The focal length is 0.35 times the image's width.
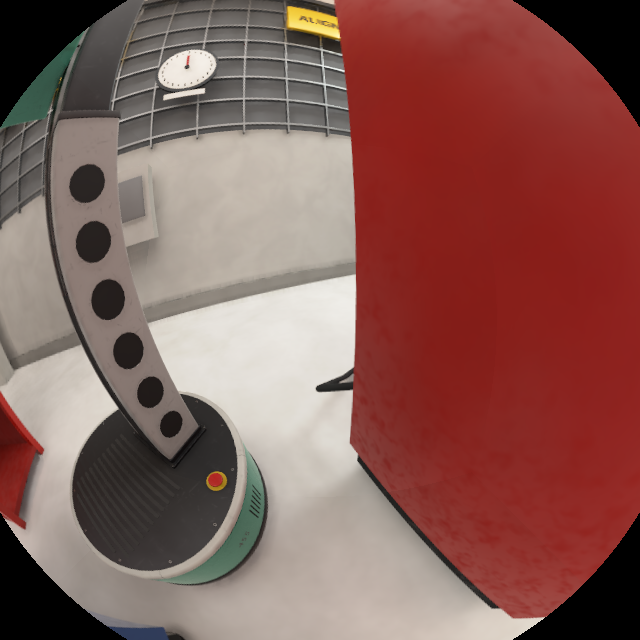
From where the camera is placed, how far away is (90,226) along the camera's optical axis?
0.188 m

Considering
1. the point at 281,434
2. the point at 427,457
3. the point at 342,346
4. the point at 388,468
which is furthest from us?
the point at 342,346

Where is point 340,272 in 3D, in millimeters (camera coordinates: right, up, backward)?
(231, 535, -2489)

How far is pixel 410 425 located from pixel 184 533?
46.4cm

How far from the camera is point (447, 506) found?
235 millimetres

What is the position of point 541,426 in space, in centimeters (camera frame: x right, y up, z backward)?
(20.1, -9.7, -11.6)

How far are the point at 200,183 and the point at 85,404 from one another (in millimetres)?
1913

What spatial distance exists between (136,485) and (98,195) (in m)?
0.580

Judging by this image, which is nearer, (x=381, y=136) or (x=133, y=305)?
(x=381, y=136)

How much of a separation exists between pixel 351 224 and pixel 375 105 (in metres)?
2.338

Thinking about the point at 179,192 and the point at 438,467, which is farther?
the point at 179,192

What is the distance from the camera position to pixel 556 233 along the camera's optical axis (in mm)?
88

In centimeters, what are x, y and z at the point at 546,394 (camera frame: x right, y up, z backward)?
(19.3, -6.3, -11.4)

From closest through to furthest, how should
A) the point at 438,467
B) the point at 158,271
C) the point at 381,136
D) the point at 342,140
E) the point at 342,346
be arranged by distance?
the point at 381,136 → the point at 438,467 → the point at 342,346 → the point at 158,271 → the point at 342,140

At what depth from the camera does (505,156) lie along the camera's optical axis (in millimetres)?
100

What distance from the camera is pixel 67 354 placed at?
1202 mm

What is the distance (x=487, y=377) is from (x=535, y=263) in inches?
4.65

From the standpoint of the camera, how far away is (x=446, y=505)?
23.7 cm

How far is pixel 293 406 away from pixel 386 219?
0.819 m

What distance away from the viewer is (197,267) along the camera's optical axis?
1826 mm

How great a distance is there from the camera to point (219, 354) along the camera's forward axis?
4.089 ft

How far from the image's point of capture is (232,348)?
51.25 inches

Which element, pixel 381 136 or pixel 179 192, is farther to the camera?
pixel 179 192
